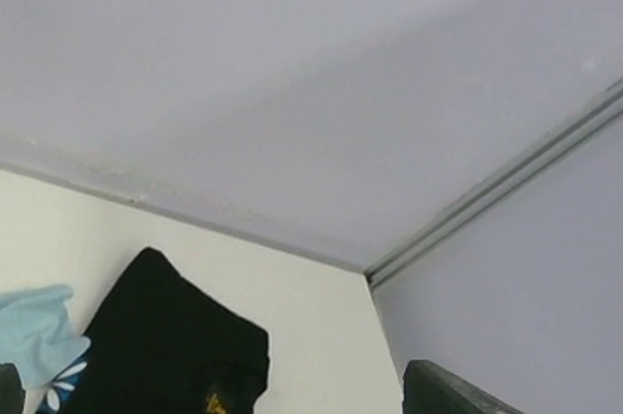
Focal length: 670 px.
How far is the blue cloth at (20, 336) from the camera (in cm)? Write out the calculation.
Real size ≈ 9.7 cm
Endpoints: (14, 293), (27, 387)
Size in pixels = √((27 − 14)² + (387 − 293)²) = 95 px
Depth = focal length × real size ÷ size in pixels = 670 × 9.7 ÷ 95 = 68.4 cm
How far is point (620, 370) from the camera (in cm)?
80.1
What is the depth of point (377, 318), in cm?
107.6
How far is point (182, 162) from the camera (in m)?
0.83
